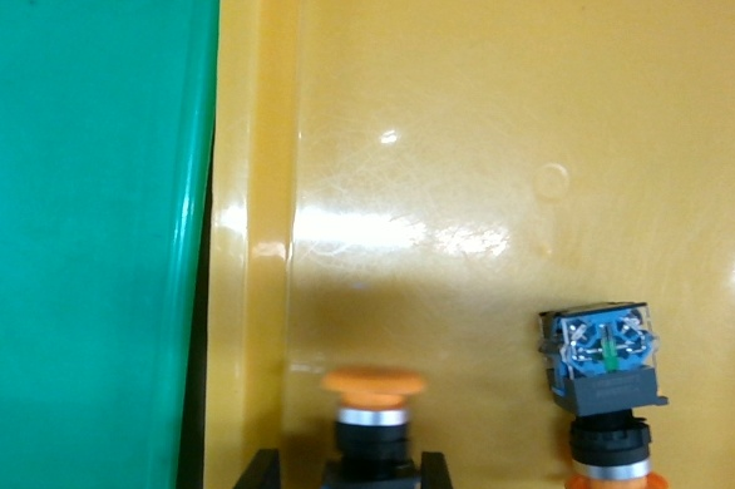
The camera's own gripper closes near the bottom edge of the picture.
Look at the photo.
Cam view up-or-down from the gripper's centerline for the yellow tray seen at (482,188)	up
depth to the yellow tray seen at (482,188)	204 millimeters
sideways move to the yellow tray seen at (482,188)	52 millimeters right
